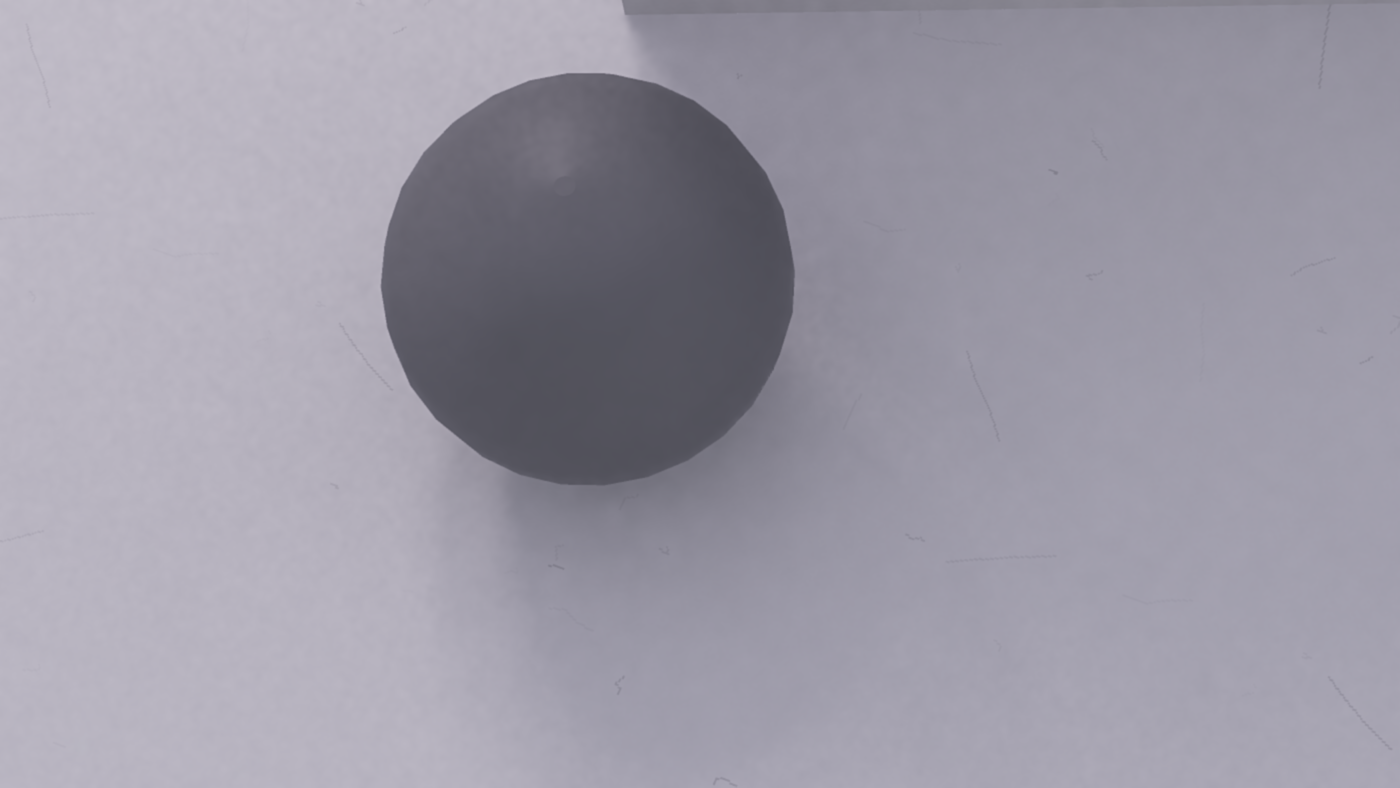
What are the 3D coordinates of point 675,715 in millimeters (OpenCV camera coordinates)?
(-3, 44, 721)

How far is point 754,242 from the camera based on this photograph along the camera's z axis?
27.65 inches

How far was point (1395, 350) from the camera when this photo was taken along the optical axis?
0.734 metres

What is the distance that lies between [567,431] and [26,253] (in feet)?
0.340

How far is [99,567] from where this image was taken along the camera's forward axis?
2.423 feet

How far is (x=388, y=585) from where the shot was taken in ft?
2.406

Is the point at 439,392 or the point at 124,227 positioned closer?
the point at 439,392

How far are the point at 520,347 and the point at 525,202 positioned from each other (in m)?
0.019

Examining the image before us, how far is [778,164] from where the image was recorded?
29.73 inches

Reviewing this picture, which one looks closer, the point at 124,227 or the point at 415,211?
the point at 415,211

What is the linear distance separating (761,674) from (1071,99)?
0.098 metres

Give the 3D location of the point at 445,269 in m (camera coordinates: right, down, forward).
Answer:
(-0.034, -0.017, 0.697)

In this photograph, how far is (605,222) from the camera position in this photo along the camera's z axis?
0.691 m

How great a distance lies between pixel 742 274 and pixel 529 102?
3.7 centimetres

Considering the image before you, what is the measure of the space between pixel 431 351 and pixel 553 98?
38 mm

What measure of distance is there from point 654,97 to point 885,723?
0.301ft

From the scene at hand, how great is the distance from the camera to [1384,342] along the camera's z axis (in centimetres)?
73.5

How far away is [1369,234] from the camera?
2.435 ft

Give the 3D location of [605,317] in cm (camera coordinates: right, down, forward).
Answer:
(-1.2, -1.0, 69.1)

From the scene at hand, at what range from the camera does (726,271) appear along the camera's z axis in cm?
69.7
